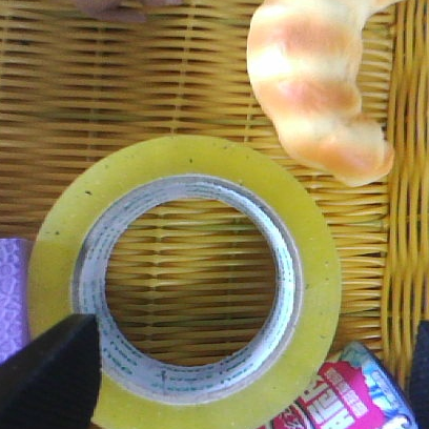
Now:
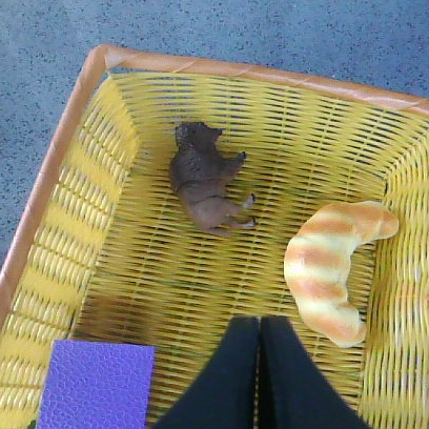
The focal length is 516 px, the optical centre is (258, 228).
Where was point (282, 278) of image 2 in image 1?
[245, 86]
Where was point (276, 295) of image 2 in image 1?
[238, 117]
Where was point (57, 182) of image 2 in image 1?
out of view
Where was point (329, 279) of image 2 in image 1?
[331, 75]
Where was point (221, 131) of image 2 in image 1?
out of view
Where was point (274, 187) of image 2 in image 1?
out of view
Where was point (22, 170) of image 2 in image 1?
out of view
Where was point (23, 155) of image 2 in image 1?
out of view
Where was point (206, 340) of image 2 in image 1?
hidden
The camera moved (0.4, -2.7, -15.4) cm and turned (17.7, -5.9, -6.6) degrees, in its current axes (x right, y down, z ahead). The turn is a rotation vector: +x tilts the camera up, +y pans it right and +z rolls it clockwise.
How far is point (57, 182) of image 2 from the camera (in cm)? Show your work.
Same point in image 1: out of view, so can't triangulate
Depth ≈ 35.7 cm
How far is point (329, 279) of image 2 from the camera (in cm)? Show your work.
Same point in image 1: (331, 75)
Lens distortion: small
With the camera's turn undone = (331, 75) rotated by (-17.7, 5.9, 6.6) degrees = (390, 249)
Parallax in x = 390 − 329 = 61 px
Pixels from centre = 390 − 258 = 132 px
Depth = (focal length × move right − pixels from centre × move ahead) ÷ parallax = (516 × 0.4 − 132 × (-15.4)) ÷ 61 = (206.4 − (-2032.8)) ÷ 61 = 2239.2 ÷ 61 = 36.7 cm
